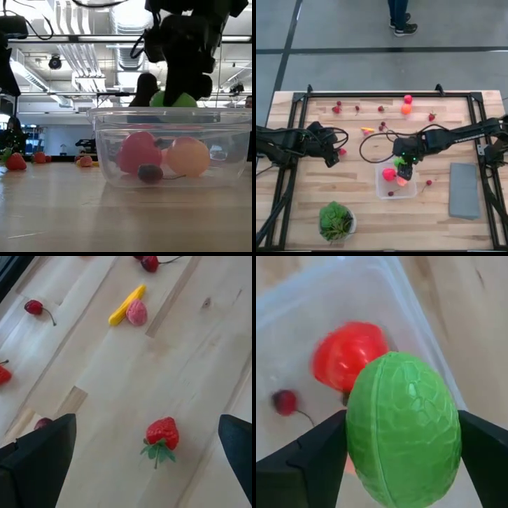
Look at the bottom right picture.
Judging by the image, how wide do you think the cherry at (x=284, y=401) is? Use meters.
Answer:
Roughly 0.02m
what depth is the lime-green oval fruit at (x=404, y=427) at
Use meters.
Answer:
Roughly 0.08m
